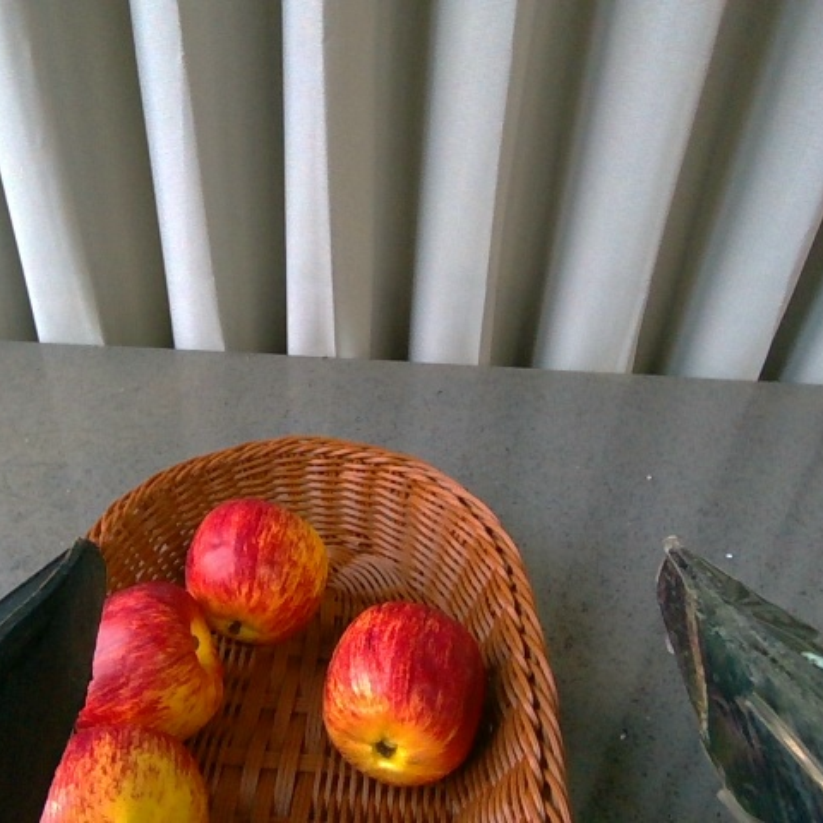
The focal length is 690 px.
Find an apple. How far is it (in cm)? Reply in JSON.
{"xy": [403, 698], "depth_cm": 27.1}
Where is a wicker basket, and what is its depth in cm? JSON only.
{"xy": [407, 532], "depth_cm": 41.7}
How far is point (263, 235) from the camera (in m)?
0.67
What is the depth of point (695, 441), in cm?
56.3
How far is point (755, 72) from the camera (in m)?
0.54
